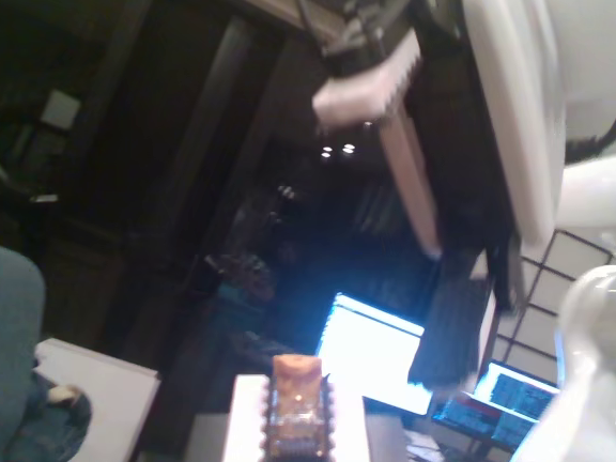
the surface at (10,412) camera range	1.471m
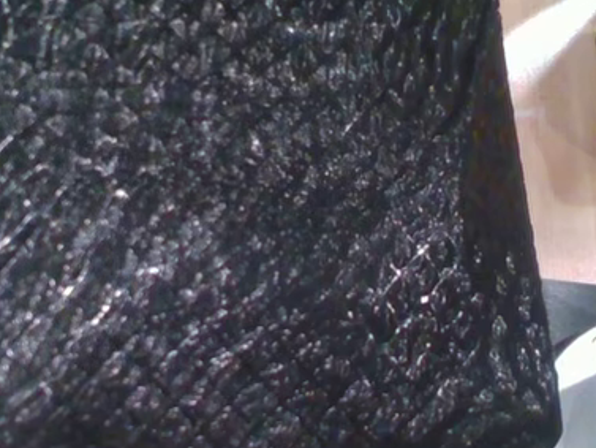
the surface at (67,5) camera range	0.237m
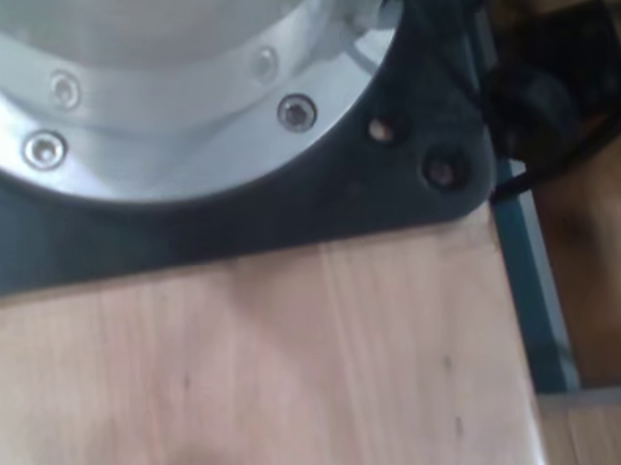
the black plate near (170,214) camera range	0.221m
